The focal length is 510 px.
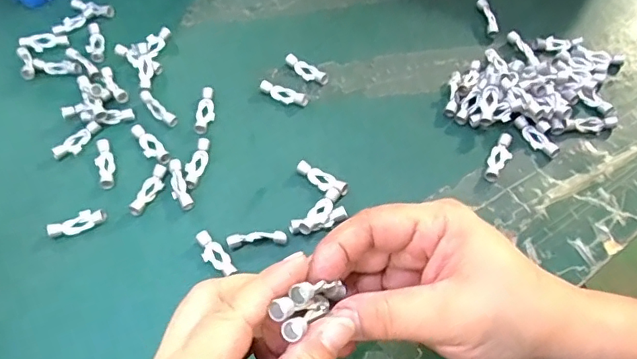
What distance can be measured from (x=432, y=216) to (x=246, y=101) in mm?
205

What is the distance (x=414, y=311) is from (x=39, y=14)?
1.351ft

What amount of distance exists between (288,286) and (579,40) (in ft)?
1.05

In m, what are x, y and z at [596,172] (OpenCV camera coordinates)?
(0.188, -0.005, 0.347)

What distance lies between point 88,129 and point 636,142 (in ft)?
1.28

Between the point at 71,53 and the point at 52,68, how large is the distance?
0.02 m

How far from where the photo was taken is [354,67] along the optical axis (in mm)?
404

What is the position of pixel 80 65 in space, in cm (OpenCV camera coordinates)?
(-18.9, -9.1, 40.9)

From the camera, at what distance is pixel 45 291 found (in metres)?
0.32

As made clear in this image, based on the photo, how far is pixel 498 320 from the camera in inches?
8.26

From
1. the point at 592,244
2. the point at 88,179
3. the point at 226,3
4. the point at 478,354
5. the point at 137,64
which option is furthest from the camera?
the point at 226,3

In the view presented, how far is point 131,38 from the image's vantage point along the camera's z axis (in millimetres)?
427

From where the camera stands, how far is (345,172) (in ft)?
1.15

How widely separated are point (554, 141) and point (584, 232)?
0.229 feet

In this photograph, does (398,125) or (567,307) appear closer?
(567,307)

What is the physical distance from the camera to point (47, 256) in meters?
0.33

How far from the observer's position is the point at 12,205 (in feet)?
1.14

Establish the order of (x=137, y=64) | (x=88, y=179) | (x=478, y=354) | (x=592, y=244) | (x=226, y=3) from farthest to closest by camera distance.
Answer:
(x=226, y=3) → (x=137, y=64) → (x=88, y=179) → (x=592, y=244) → (x=478, y=354)

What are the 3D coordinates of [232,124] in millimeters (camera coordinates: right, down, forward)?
(-63, -40, 378)

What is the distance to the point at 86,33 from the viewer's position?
1.406ft

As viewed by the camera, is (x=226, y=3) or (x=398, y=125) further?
(x=226, y=3)

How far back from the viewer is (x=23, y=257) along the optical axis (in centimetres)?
32.9
